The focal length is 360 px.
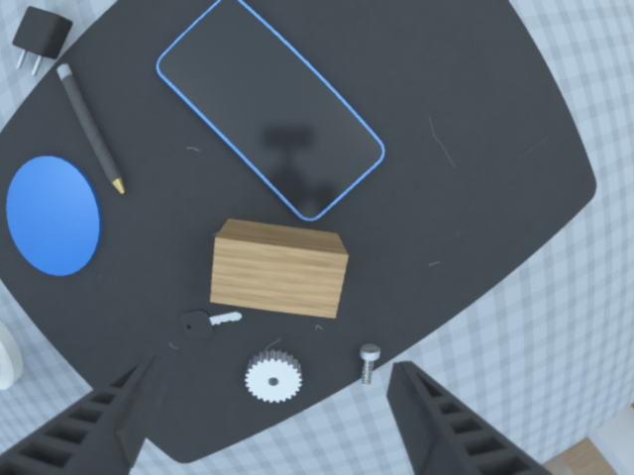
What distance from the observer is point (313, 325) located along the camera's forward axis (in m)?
0.268

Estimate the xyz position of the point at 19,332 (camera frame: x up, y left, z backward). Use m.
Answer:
(-0.092, 0.281, -0.253)

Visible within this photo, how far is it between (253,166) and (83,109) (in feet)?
0.426

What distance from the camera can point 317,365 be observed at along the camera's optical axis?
278 millimetres

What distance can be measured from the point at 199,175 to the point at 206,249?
5.3cm

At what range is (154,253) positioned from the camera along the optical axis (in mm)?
244

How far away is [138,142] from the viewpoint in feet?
0.727

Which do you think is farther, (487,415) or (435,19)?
(487,415)

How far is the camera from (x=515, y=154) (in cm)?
24.5

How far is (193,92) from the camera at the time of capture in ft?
0.687

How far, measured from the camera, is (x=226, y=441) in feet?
0.974

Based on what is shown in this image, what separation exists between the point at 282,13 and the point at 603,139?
29.0cm

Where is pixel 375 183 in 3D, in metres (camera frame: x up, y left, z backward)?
(0.037, -0.040, -0.243)

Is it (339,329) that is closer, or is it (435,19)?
(435,19)

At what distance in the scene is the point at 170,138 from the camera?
22.3cm

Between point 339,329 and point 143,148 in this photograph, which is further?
point 339,329

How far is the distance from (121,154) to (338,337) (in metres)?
0.211
